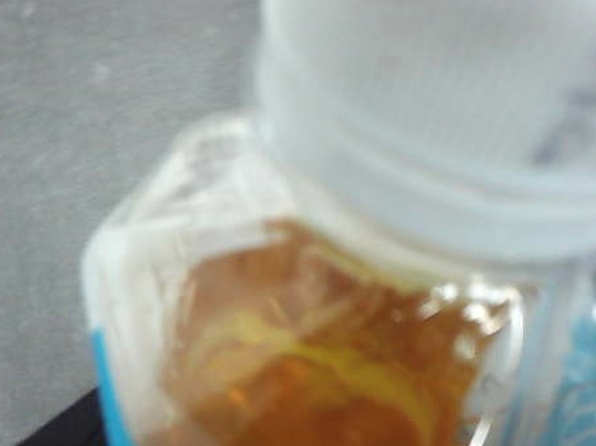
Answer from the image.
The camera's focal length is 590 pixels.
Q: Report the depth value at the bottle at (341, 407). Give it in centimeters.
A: about 8.8 centimeters
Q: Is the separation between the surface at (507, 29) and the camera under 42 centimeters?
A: yes
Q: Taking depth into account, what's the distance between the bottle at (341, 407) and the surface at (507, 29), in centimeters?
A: about 22.3 centimeters
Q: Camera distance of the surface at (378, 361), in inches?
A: about 4.8 inches
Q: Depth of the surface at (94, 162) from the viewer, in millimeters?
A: about 362 millimeters
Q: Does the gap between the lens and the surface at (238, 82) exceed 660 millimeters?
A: no
